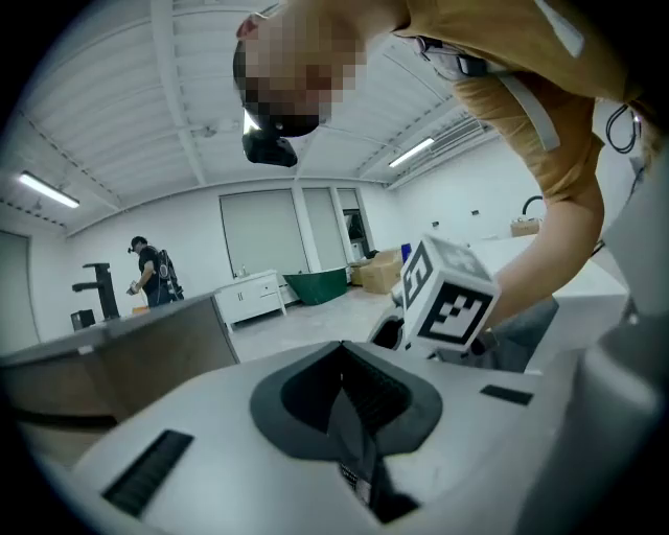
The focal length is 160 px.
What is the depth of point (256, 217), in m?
3.026
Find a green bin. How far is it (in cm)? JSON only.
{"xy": [317, 284], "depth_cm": 276.6}
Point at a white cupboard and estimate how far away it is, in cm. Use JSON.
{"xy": [250, 297], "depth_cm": 237.2}
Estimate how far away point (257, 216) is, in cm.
303.8
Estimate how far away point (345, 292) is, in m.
3.252
